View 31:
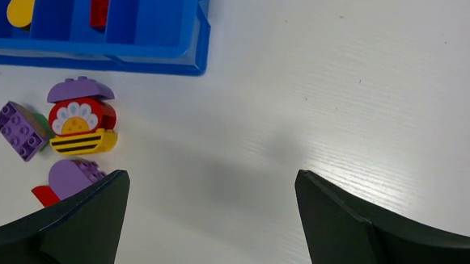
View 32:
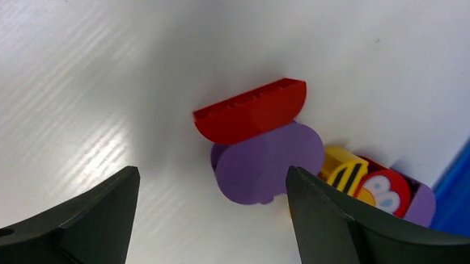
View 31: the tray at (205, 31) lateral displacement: Left by 7 mm.
